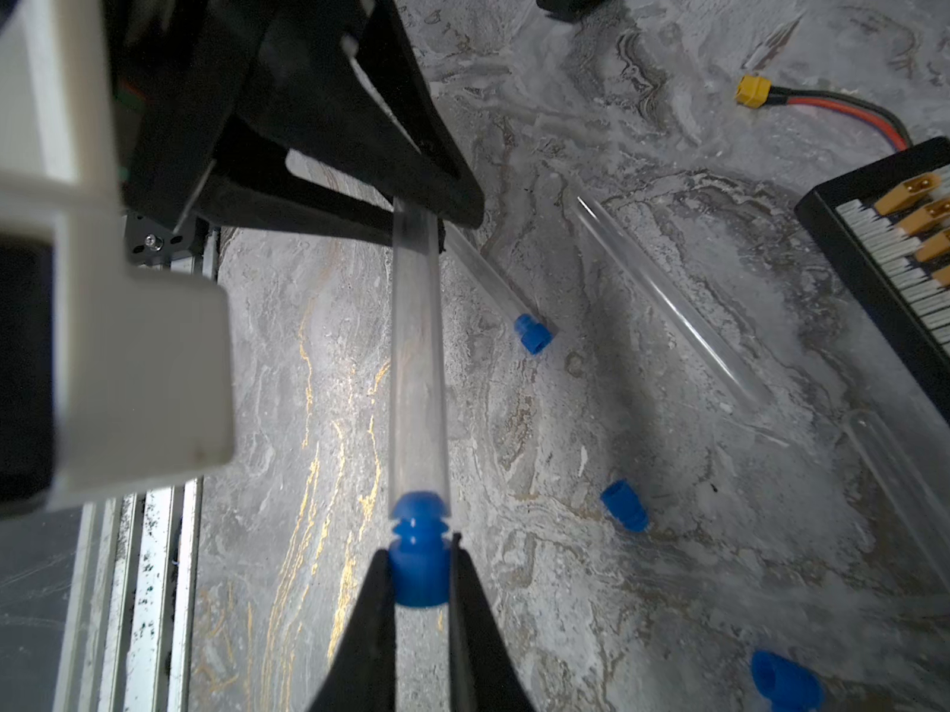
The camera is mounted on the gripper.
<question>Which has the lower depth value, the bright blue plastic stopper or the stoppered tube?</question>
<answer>The bright blue plastic stopper.</answer>
